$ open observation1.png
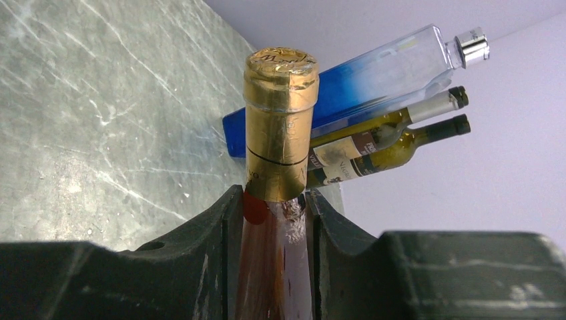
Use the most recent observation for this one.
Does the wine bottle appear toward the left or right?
right
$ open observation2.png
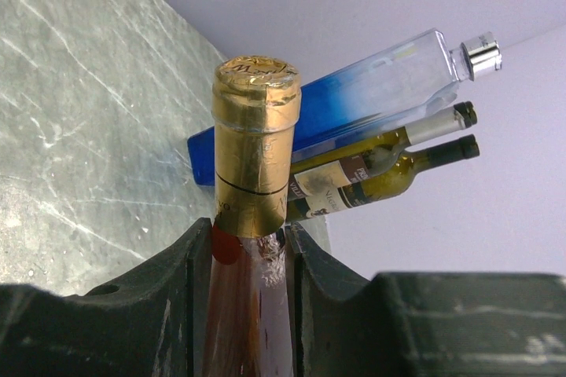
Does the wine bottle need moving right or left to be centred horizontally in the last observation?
left
